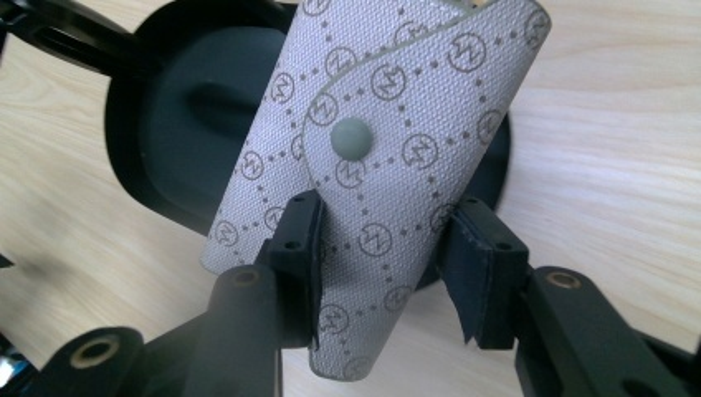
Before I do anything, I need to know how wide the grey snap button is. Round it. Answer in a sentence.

The breadth of the grey snap button is about 1cm.

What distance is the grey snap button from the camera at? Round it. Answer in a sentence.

Seen from the camera, the grey snap button lies at a depth of 9cm.

